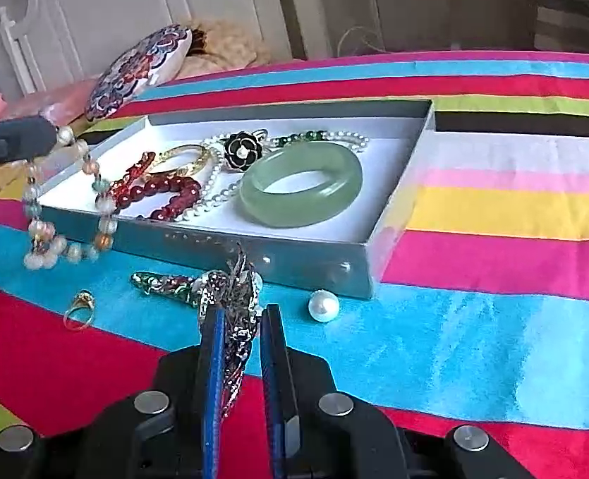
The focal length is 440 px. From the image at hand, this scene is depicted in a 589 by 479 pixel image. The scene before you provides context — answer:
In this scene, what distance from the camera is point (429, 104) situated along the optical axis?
29.4 cm

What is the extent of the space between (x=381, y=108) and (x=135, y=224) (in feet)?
0.650

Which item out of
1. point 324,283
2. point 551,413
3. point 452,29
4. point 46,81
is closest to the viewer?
point 551,413

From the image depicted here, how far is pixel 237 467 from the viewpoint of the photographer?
0.142 m

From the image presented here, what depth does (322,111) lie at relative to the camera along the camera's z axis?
341mm

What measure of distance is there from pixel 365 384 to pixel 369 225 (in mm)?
103

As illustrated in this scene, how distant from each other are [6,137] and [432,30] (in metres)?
1.161

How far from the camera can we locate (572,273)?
17.9 centimetres

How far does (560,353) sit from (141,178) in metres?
0.321

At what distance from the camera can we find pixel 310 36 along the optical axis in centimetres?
117.7

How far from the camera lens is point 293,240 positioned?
194 mm

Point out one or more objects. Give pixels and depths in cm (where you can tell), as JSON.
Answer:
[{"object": "loose pearl", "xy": [323, 307], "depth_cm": 18.9}, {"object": "silver filigree ornament", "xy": [237, 290], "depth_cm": 13.0}, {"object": "gold ring", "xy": [80, 304]}, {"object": "patterned cushion", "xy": [138, 78], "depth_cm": 96.5}, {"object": "jewelry box", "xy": [336, 265], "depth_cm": 19.2}]

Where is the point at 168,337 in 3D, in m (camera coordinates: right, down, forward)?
(-0.060, 0.048, 0.203)

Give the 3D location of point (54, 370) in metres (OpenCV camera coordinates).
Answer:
(-0.122, 0.070, 0.195)

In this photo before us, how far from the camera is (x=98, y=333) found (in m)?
0.214

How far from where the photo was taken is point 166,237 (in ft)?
0.772

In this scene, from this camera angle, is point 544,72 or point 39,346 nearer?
point 39,346

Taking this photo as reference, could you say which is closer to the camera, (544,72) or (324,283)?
(324,283)
